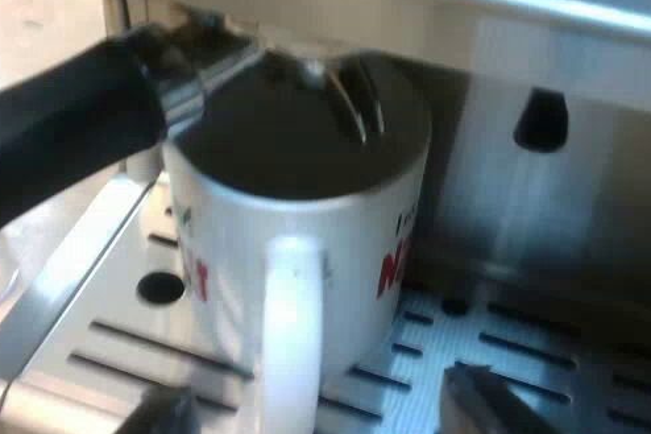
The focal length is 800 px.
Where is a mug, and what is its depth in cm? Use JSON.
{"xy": [294, 214], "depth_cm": 21.7}
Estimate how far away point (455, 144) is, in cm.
27.7
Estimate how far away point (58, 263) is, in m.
0.323
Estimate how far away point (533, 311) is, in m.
0.312
